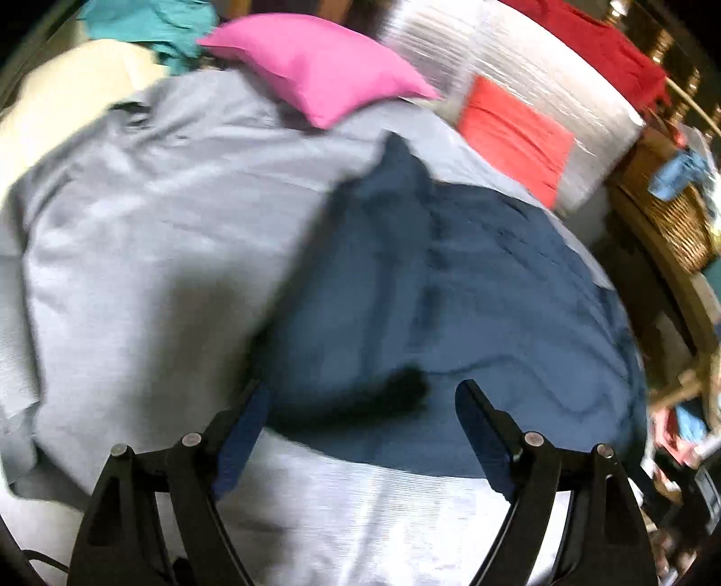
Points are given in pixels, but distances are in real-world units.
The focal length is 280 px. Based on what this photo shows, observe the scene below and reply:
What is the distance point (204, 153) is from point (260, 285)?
0.255 metres

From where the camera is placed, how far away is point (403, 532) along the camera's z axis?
14.4 cm

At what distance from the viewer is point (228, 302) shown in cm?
19.1

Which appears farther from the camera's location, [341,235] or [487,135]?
[487,135]

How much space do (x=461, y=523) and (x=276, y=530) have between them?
13.4 cm

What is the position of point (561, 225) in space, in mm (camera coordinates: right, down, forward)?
(600, -249, 640)

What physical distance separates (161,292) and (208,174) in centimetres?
17.4

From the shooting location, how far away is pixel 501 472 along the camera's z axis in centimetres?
6.6

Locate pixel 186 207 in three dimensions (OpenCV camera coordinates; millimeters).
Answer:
(-178, -105, 230)

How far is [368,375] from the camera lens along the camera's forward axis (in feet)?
0.470

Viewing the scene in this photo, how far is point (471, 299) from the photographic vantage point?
185mm

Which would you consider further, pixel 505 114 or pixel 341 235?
pixel 505 114

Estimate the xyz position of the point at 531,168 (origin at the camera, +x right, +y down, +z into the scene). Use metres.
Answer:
(0.534, -0.437, 0.661)

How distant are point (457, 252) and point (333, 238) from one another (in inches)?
4.13

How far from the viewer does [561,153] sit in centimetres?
65.1

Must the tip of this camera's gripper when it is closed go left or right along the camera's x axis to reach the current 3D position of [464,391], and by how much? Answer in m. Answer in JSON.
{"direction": "right", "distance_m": 0.042}

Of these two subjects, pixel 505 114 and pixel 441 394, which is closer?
pixel 441 394

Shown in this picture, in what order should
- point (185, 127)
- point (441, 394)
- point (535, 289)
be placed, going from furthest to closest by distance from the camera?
point (185, 127)
point (535, 289)
point (441, 394)

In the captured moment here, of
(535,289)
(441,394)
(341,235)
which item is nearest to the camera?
(441,394)

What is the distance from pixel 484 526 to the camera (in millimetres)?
154

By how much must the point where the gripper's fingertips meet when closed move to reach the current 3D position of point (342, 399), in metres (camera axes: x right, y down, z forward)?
(-0.009, 0.012, 0.008)

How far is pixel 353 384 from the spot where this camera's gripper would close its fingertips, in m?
0.012

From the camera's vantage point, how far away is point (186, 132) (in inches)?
12.48

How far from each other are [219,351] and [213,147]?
1.025ft

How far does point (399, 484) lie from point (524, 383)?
4.33 inches

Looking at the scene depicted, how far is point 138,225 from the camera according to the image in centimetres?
20.2

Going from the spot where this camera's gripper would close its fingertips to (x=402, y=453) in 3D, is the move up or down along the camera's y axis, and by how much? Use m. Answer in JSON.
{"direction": "down", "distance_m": 0.044}
